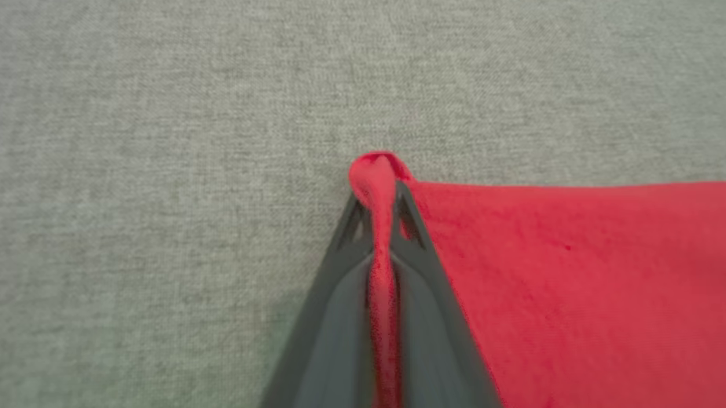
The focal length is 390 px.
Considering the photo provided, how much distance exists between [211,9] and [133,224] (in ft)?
0.229

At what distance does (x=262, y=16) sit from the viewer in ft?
0.375

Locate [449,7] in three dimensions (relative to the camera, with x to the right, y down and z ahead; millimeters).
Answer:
(30, -67, 125)

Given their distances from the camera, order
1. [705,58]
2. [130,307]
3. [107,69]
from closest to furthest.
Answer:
1. [130,307]
2. [107,69]
3. [705,58]

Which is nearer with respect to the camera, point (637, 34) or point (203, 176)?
point (203, 176)

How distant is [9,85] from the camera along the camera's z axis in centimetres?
9.8

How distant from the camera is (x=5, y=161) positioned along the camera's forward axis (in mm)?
90

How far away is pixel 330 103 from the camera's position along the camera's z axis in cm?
10.4

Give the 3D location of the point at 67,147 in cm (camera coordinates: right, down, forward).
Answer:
(-7.2, -1.4, 9.2)

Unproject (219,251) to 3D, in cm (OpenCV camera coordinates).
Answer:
(-3.2, 1.0, 8.7)

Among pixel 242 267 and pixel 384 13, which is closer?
pixel 242 267

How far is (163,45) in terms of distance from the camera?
0.106 meters

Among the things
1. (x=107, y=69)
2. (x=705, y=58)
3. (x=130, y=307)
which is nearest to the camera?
(x=130, y=307)

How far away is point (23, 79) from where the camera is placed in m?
0.099

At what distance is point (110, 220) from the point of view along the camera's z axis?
8.7 centimetres

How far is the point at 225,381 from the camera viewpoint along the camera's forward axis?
0.079 m

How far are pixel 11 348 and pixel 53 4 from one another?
9.8 cm

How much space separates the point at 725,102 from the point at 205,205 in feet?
0.537

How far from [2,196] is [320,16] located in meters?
0.095

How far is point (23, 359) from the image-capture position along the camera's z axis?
77 millimetres

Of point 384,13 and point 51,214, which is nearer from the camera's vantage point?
point 51,214
